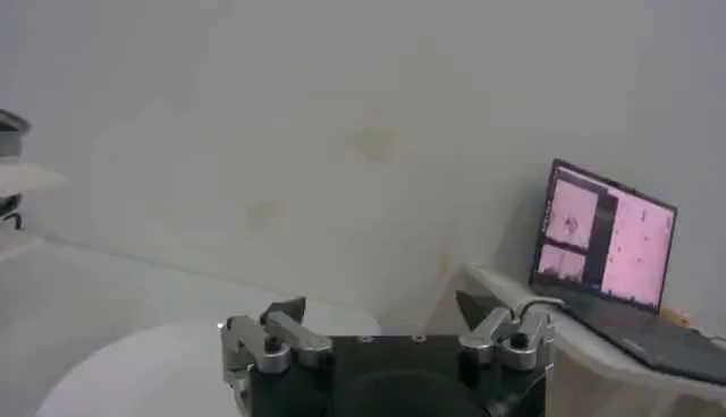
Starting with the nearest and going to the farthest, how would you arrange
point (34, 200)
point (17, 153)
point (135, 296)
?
point (17, 153)
point (135, 296)
point (34, 200)

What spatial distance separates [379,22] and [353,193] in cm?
30.6

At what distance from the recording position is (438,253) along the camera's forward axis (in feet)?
2.50

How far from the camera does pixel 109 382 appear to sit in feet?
1.13

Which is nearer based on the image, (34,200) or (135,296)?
(135,296)

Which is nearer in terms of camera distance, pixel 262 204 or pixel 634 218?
pixel 262 204

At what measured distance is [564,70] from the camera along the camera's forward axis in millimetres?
743

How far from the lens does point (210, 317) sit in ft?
1.75

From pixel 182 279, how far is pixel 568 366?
1.978 feet

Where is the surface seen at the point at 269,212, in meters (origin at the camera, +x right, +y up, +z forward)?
(-0.174, 0.003, 0.671)

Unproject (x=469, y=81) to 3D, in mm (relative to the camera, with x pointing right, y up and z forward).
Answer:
(197, 253, 703)

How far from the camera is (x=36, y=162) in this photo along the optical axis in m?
0.58

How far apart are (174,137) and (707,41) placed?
3.652ft

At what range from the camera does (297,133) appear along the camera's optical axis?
65.4 cm

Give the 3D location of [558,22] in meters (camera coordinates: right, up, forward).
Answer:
(0.379, 0.377, 0.719)

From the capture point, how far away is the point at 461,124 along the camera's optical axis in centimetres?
71.7

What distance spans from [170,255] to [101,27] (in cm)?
37.4

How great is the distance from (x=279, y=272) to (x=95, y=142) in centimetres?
37.0

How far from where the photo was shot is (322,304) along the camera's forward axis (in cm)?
71.4

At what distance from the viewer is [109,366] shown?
0.36 meters

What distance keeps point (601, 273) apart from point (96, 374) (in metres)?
0.83

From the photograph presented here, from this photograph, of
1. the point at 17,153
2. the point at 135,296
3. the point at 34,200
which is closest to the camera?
the point at 17,153
